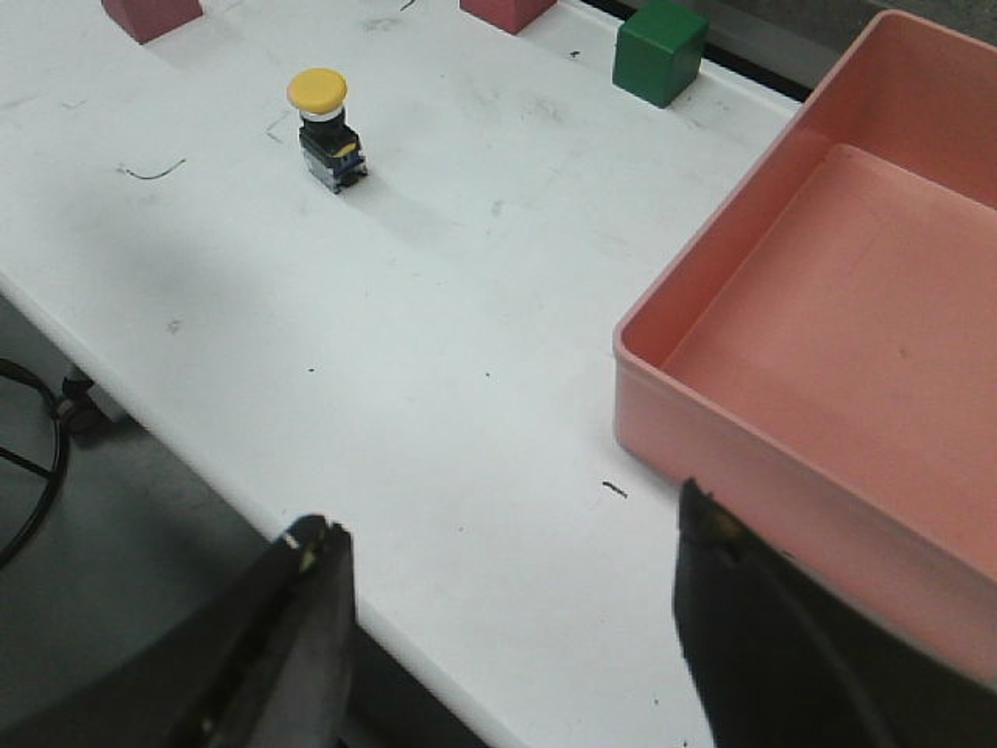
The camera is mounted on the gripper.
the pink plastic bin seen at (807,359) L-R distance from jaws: 18.1 cm right.
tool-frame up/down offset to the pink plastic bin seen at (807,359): 9.2 cm down.
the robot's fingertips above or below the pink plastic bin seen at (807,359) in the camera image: Below.
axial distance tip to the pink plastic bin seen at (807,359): 33.2 cm.
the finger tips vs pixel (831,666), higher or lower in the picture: Higher.
